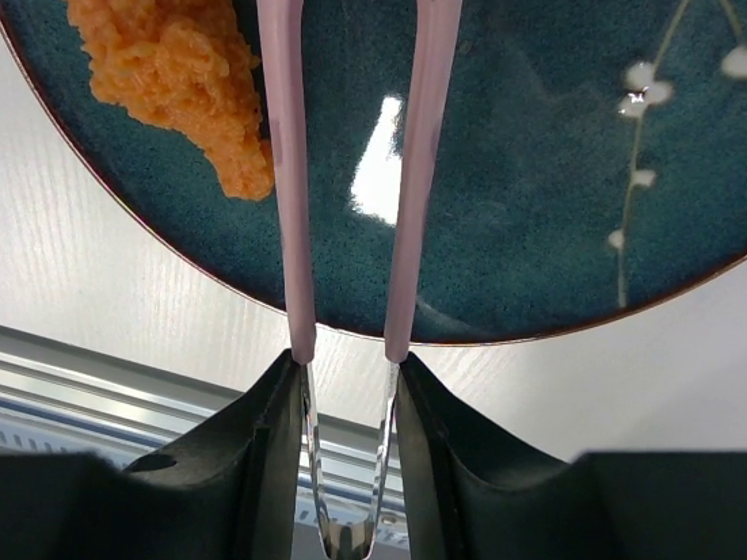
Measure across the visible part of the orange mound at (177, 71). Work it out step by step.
True span ≈ 3.8 cm
Opposite edges: (98, 99), (248, 48)
Span in the image = √((248 - 98)² + (99 - 48)²) = 158 px
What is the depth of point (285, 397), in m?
0.105
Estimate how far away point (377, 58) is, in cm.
14.5
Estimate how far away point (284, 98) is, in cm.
11.2
